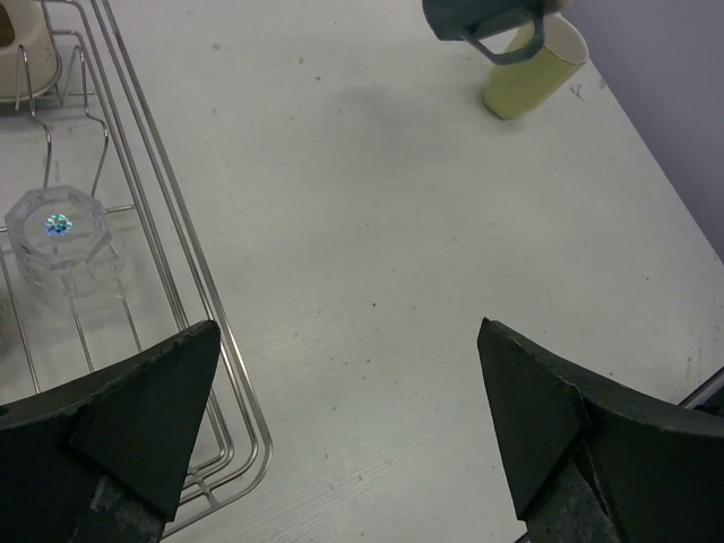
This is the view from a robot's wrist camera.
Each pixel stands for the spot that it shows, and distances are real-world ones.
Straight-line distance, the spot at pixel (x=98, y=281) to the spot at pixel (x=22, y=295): 8.5 cm.
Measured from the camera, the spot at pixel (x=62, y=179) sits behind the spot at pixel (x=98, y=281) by 7.5 cm.
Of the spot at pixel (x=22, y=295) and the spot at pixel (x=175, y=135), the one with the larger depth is the spot at pixel (x=175, y=135).
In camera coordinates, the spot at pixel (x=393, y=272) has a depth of 42.3 cm.
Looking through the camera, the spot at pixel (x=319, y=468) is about 33.1 cm away.
